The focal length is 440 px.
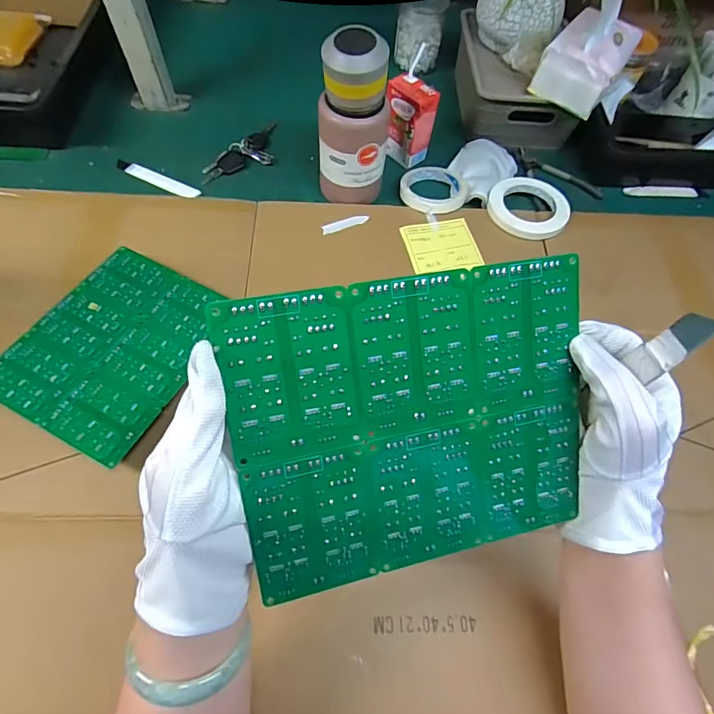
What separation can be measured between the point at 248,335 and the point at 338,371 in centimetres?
5.0

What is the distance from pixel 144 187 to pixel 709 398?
78.5 cm

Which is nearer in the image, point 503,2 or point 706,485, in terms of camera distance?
point 706,485

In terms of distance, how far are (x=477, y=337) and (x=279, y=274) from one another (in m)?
0.366

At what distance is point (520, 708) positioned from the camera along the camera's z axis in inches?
14.40

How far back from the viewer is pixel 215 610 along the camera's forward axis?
236mm

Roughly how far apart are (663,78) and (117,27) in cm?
84.2

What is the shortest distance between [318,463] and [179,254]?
1.409ft

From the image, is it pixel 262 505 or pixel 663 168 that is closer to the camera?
pixel 262 505

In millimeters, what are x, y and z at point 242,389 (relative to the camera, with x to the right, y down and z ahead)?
(-58, 17, 224)

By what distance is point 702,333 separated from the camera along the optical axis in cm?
22.2

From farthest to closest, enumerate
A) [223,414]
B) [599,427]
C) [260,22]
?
[260,22] > [599,427] > [223,414]

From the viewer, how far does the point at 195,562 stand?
223 millimetres

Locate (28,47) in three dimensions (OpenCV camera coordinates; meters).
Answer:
(-0.541, -0.511, 0.714)

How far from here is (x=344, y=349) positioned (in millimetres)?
232

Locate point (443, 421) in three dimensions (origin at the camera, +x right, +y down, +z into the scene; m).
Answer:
(0.051, 0.038, 0.255)

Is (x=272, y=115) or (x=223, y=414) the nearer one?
(x=223, y=414)

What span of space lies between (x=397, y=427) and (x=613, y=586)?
184 millimetres

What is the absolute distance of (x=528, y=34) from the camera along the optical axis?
0.618 meters

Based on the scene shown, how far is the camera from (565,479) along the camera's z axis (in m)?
0.286

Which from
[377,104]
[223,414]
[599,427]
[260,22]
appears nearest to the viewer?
[223,414]

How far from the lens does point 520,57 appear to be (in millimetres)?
622

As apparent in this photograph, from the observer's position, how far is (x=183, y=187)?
2.004ft
